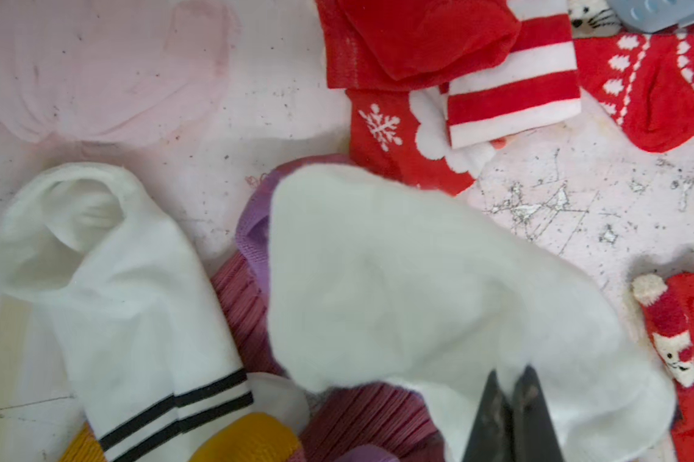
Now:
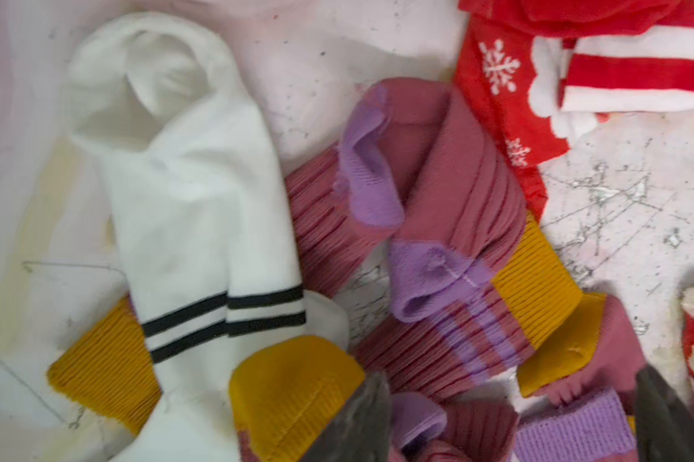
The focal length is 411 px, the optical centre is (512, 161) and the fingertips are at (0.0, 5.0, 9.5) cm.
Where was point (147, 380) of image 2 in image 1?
out of view
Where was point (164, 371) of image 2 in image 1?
out of view
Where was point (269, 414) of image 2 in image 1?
out of view
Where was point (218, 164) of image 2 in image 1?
[142, 279]
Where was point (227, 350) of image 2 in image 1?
[182, 446]
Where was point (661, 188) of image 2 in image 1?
[581, 191]
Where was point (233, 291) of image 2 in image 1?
[177, 390]
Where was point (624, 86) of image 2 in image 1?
[503, 111]
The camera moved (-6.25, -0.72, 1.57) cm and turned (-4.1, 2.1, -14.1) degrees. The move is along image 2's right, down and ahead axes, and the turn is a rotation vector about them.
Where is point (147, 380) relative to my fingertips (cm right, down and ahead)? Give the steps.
Match in image 1: out of view, so can't triangulate
Depth by eye ≈ 18.6 cm
Right of the camera ≈ -16.6 cm
Down from the camera ≈ 9.3 cm
Offset = (right, down, depth) - fingertips = (-16.6, 9.3, 18.6) - (0.0, 5.0, 9.5) = (-16.6, 4.3, 9.1) cm
Between the fingers? no
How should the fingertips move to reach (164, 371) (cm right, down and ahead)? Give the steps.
Match in image 1: out of view, so can't triangulate
Depth by eye ≈ 16.6 cm
Right of the camera ≈ -14.1 cm
Down from the camera ≈ 8.0 cm
Offset = (right, down, depth) - fingertips = (-14.1, 8.0, 16.6) - (0.0, 5.0, 9.5) = (-14.1, 3.0, 7.1) cm
Between the fingers? no
